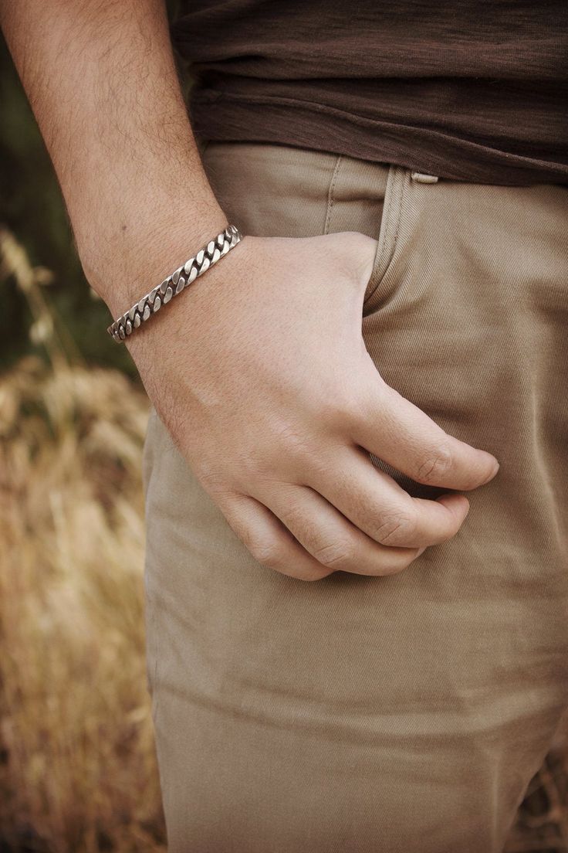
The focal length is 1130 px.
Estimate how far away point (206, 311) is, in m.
0.445
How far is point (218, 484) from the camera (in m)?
0.454
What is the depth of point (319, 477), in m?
0.436
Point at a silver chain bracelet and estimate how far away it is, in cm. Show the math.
Pixel: (174, 283)
Edge pixels: (112, 336), (238, 230)
Span in pixels = √((238 − 112)² + (336 − 230)²) = 165 px
Physical span ≈ 6.5 cm
Distance = focal length × physical span / span in pixels = 1130 × 6.5 / 165 = 44.5 cm
